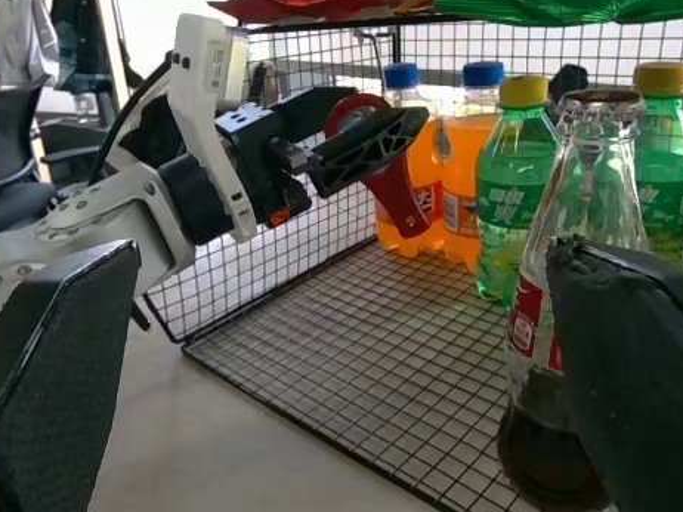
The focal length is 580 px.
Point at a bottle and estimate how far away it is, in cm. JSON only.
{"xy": [515, 163], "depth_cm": 35.3}
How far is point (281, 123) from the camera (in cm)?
30.4
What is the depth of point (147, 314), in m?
0.445
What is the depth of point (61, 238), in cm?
25.5
